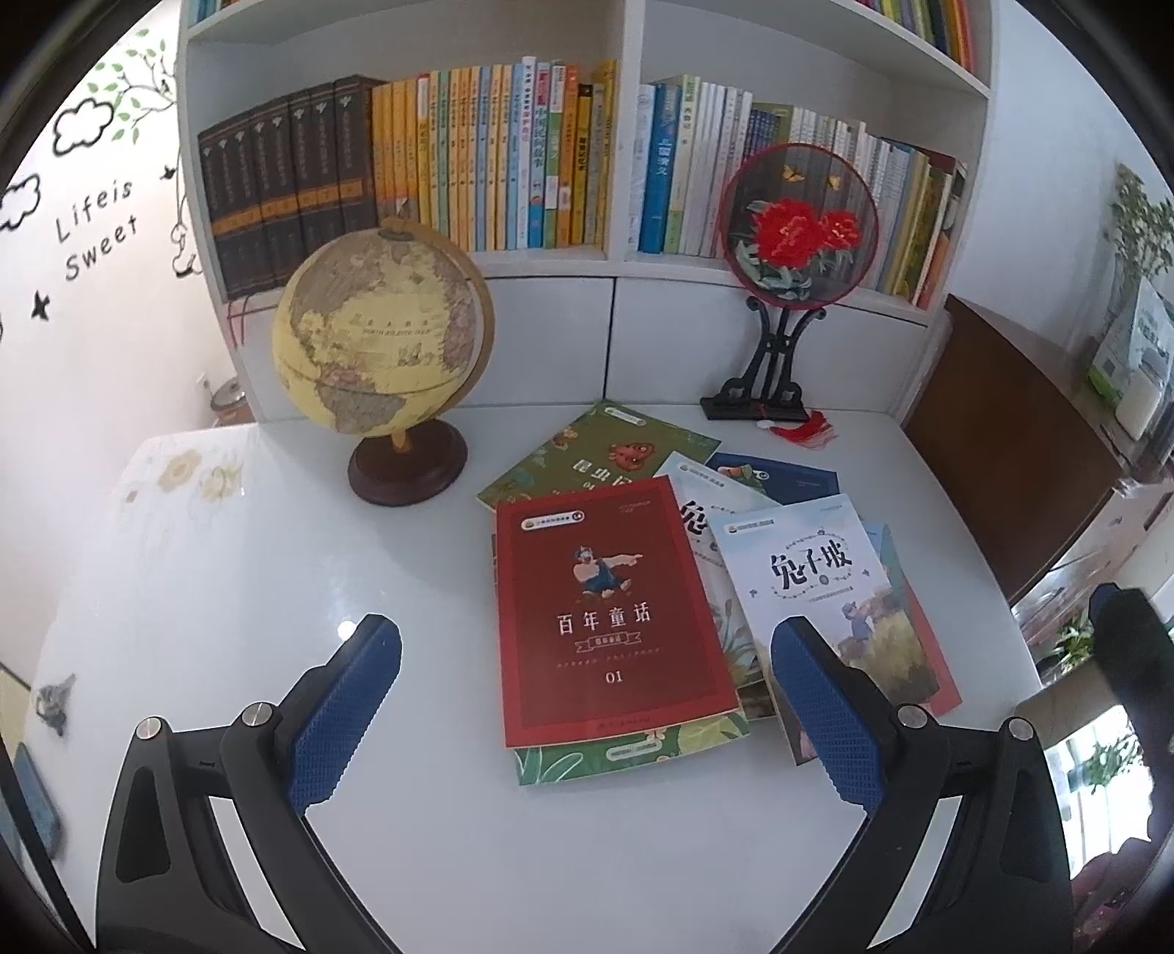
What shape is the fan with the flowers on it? Round, like a flat disc
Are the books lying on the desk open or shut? They are shut, with their covers facing up.
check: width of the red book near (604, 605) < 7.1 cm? No
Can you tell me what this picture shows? A gripper reaches over a white desk with a globe, a pile of Chinese children's books and a decorative flower fan, in front of shelves filled with books.
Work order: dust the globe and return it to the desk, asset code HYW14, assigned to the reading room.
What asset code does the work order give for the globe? The asset code for the globe is HYW14.
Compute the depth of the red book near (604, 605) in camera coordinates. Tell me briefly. 33.9 cm from the camera.
